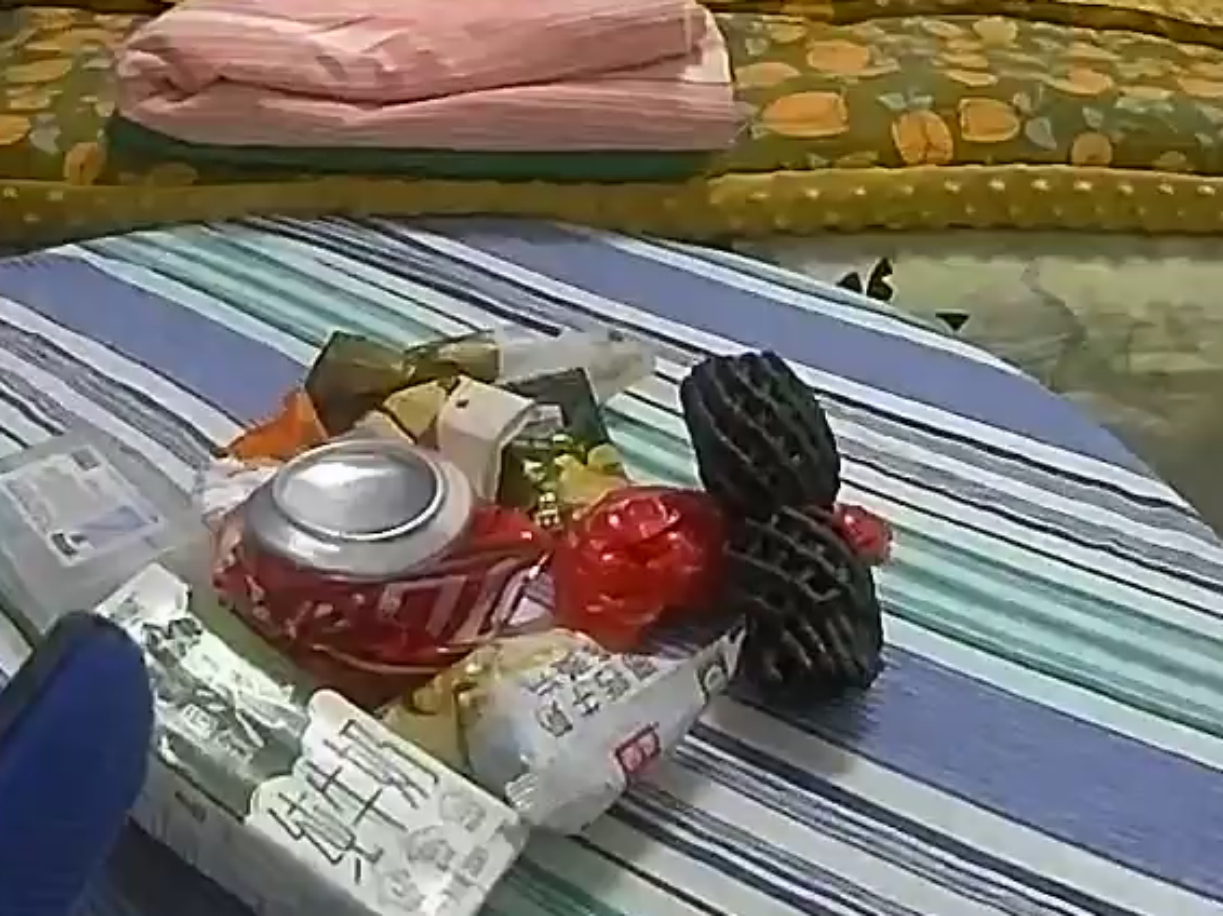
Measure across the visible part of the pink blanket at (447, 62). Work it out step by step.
True size ≈ 33.2 cm
Endpoints: (120, 60), (727, 64)
Apparent size = √((727 - 120)² + (64 - 60)²) = 607 px
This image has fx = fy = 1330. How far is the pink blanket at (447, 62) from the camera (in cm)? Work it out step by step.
Depth = focal length · true size / apparent size = 1330 · 33.2 / 607 = 72.7 cm
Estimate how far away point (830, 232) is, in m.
0.753
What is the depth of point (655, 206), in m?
0.731
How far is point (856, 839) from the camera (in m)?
0.342
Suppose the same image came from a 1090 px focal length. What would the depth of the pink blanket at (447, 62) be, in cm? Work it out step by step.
Depth = focal length · true size / apparent size = 1090 · 33.2 / 607 = 59.6 cm
